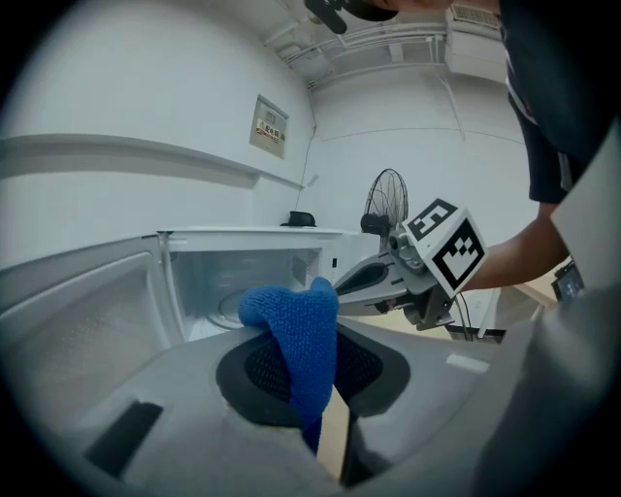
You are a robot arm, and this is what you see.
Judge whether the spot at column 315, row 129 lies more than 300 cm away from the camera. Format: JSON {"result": false}
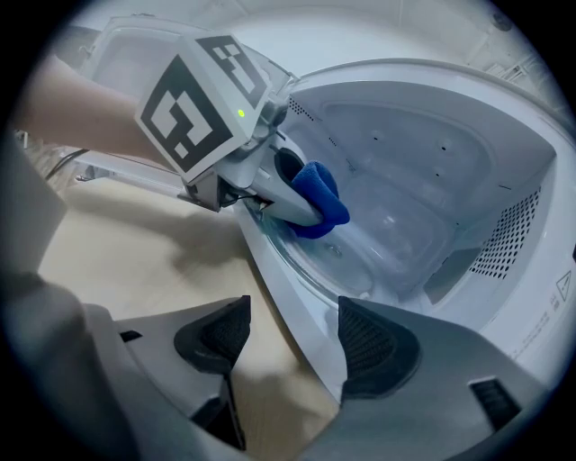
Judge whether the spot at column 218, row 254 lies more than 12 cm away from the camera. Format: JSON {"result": true}
